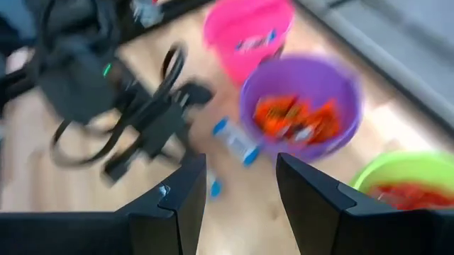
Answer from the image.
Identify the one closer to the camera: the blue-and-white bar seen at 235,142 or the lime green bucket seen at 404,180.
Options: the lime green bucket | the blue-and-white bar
the lime green bucket
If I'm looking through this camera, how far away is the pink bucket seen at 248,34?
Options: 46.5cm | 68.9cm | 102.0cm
46.5cm
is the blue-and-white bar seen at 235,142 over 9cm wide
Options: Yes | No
No
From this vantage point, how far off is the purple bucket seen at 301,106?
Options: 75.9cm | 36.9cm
36.9cm
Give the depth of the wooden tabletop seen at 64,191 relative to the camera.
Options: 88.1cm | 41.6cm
41.6cm
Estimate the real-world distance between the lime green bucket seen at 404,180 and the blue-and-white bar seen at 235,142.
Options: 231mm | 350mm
231mm
